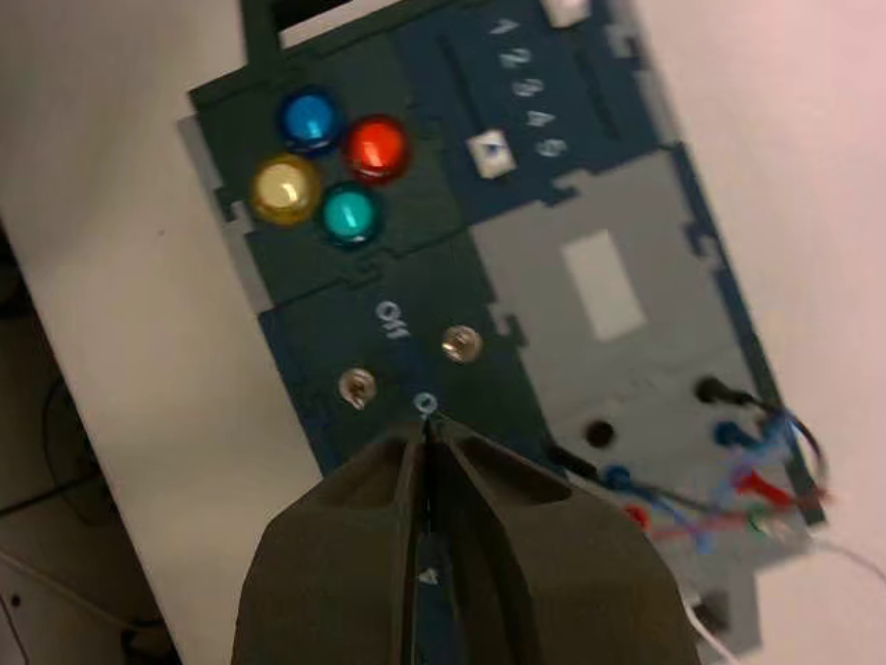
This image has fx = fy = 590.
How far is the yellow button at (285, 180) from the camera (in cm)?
26.1
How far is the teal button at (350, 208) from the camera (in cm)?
26.0
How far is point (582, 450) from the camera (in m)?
0.28
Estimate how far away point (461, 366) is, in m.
0.28
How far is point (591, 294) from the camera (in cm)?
27.8
